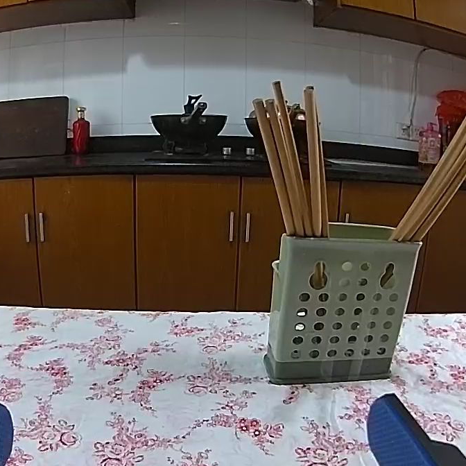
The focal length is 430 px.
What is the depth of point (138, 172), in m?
1.42
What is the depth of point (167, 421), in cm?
32.2
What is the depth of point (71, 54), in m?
1.78
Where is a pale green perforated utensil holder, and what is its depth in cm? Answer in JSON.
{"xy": [340, 330], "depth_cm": 36.3}
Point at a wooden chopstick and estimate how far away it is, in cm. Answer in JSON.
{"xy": [259, 105], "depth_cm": 26.4}
